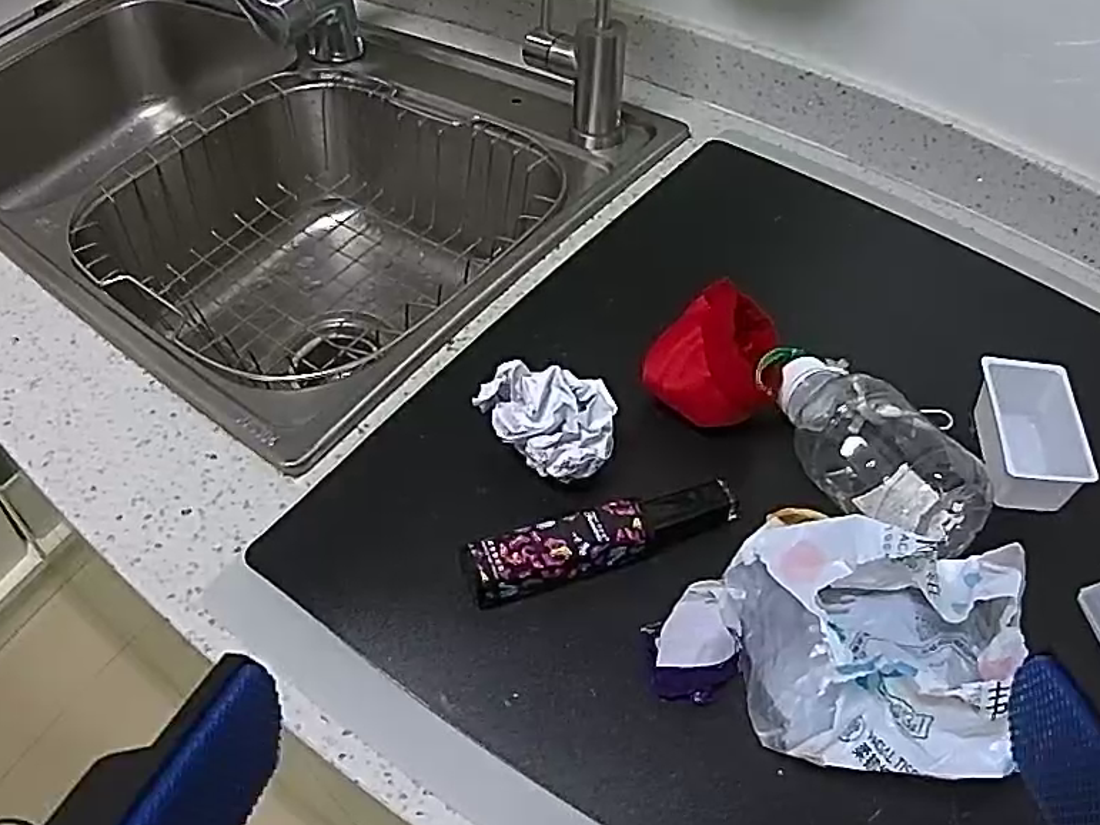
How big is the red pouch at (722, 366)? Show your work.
True span ~ 6.1 cm
Opposite edges: (675, 321), (765, 407)
Span in pixels = sqrt((765 - 675)**2 + (407 - 321)**2) = 124 px
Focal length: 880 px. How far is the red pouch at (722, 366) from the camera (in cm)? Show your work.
Distance = focal length * true span / span in pixels = 880 * 6.1 / 124 = 43.3 cm
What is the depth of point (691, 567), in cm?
39.0
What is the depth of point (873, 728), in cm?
29.2
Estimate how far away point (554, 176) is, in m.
0.61
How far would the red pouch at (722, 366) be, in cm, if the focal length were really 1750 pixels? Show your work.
Distance = focal length * true span / span in pixels = 1750 * 6.1 / 124 = 86.1 cm
